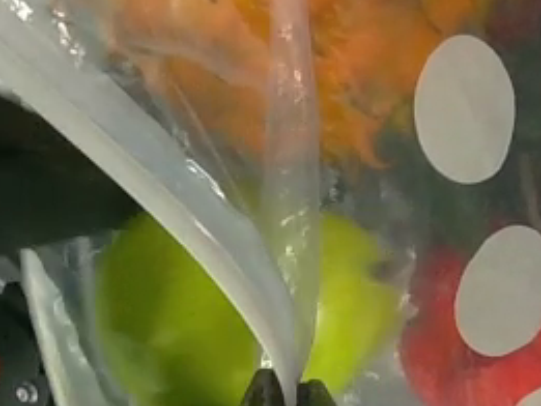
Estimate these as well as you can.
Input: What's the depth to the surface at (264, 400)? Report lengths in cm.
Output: 12.4 cm, roughly.
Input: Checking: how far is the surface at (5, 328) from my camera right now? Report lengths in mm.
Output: The surface at (5, 328) sits about 539 mm away.
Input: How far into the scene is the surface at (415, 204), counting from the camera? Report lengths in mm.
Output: It's 153 mm away.
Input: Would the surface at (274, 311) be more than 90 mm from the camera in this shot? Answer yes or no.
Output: yes
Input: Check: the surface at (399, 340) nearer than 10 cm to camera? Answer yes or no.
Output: no
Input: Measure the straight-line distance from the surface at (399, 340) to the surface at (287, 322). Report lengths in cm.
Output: It's about 4.3 cm.
